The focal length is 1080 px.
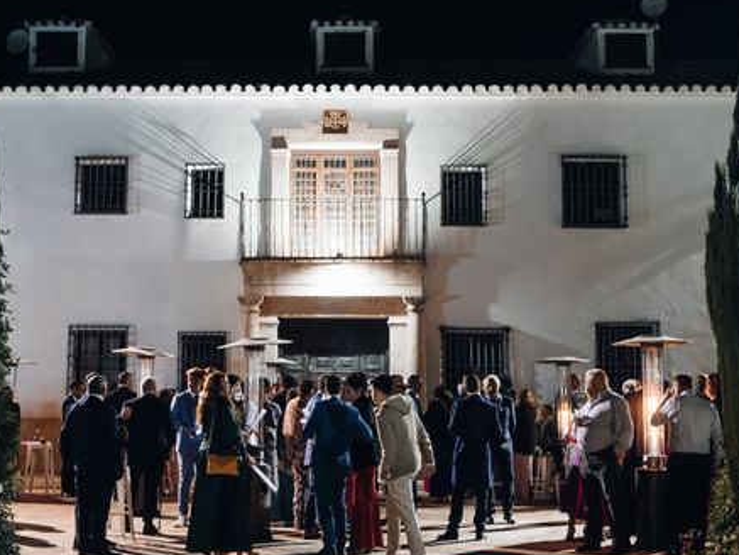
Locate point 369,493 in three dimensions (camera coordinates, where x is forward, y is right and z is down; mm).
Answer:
(10791, -1, 2162)

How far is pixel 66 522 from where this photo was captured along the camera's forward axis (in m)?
13.4

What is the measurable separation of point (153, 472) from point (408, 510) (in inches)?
157

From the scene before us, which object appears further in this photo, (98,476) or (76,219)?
(76,219)

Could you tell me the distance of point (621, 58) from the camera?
22174mm

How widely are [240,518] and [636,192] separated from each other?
13.0m

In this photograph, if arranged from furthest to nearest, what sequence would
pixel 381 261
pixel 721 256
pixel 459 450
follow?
pixel 381 261
pixel 459 450
pixel 721 256

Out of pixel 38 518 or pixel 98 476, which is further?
pixel 38 518

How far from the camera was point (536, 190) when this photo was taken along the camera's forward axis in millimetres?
20671

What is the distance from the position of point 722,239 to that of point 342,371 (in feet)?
46.0

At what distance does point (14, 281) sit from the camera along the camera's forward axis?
20.4 metres

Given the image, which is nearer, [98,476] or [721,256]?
[721,256]

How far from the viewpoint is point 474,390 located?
1230 cm

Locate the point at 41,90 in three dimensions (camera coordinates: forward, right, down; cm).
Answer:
(2041, -629, -358)

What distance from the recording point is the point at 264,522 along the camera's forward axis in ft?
38.3

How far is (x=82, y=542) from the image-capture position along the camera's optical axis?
34.2 ft

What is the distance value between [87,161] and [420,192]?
6.45 meters

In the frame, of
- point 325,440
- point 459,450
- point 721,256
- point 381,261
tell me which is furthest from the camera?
point 381,261

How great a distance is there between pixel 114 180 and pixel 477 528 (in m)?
11.6

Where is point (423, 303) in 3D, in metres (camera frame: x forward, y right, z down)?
(20.17, 1.01, 0.49)

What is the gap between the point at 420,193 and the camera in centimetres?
2058

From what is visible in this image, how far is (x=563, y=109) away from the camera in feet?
68.1

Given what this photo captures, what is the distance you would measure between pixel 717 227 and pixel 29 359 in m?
15.5
